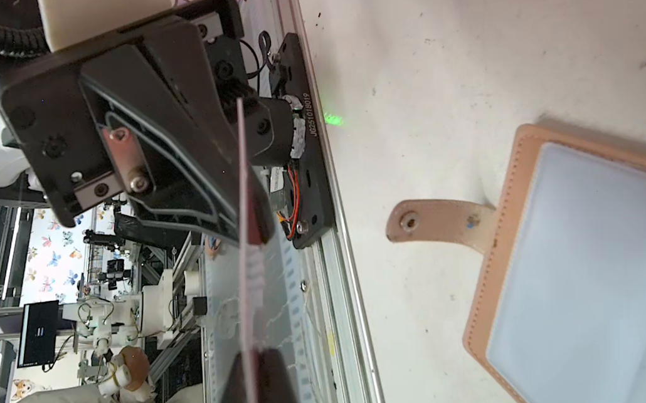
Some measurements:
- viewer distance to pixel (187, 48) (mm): 133
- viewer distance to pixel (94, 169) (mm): 164
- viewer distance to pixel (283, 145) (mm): 376
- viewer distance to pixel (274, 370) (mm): 89
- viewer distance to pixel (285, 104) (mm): 381
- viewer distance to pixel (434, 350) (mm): 255
